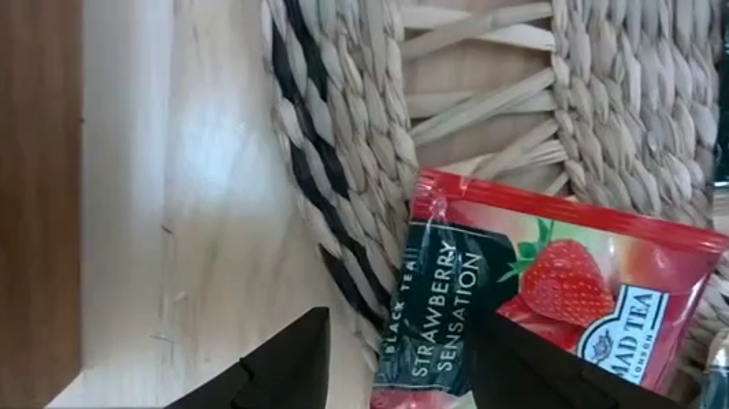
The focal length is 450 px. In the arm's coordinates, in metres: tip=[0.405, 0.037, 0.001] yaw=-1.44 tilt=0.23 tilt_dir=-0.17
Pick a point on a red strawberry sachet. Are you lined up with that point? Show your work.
Red strawberry sachet: at (592, 272)
Going straight down, the gripper lands at: (401, 328)
Error right in the image ≈ 0.041 m
Error up in the image ≈ 0.016 m
Image right, in the arm's axes = (cos(yaw), sin(yaw)) = (cos(-1.44), sin(-1.44)) = (0.130, -0.991)
Image up, in the arm's axes = (-sin(yaw), cos(yaw)) = (0.991, 0.130)
Move = error right · image right + error up · image up = 0.041 · (0.130, -0.991) + 0.016 · (0.991, 0.130) = (0.021, -0.039) m
Goal = tip + move = (0.405, 0.037) + (0.021, -0.039) = (0.426, -0.002) m
Length of the move = √(0.021² + (-0.039)²) = 0.044 m
Lined up (within 0.02 m)? 0.044 ≥ 0.02, so no
